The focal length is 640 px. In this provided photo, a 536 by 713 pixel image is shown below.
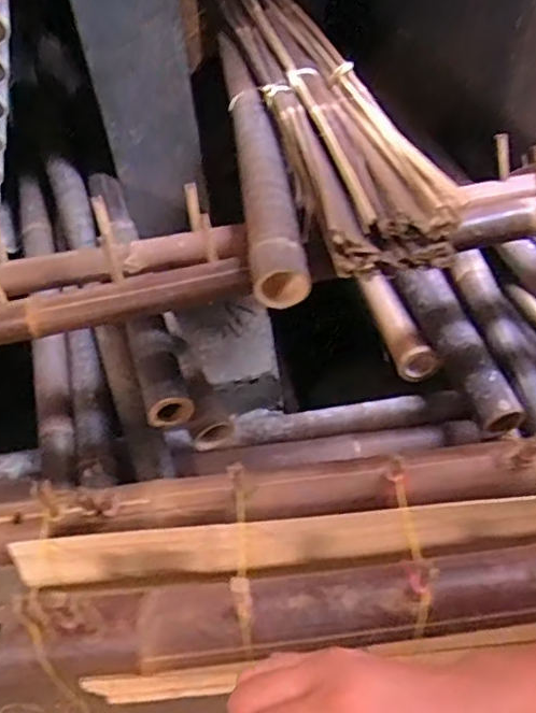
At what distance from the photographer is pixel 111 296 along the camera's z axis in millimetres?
880

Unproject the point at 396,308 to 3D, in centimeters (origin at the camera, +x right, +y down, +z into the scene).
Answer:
(27.8, -10.6, 137.8)

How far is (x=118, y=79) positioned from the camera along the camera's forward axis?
124.5cm

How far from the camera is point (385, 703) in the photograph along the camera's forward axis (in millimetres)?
313

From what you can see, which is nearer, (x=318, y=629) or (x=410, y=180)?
(x=318, y=629)

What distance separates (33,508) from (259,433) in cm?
73.1

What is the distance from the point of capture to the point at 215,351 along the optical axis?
193.3 centimetres

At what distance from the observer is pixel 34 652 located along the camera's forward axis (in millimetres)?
620

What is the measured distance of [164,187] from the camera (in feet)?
4.72

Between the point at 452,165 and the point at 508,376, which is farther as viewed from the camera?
the point at 452,165

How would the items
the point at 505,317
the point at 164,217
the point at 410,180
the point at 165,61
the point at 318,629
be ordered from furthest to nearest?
the point at 164,217 → the point at 505,317 → the point at 165,61 → the point at 410,180 → the point at 318,629

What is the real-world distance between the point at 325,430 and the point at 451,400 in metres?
0.28

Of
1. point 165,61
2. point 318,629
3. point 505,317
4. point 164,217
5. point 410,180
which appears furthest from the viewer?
point 164,217

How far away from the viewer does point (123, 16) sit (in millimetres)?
1138

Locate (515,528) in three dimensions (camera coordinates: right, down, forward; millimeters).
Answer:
(254, 175, 679)

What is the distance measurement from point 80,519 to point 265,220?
0.44 m

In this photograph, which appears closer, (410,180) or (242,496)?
(242,496)

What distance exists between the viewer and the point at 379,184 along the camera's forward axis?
2.772 feet

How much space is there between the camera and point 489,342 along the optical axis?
1.29 metres

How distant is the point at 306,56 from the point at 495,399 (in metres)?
0.76

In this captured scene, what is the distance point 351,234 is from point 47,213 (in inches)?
36.55

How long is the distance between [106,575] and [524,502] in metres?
0.43

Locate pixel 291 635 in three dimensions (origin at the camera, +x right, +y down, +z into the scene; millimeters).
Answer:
(21, 253, 614)
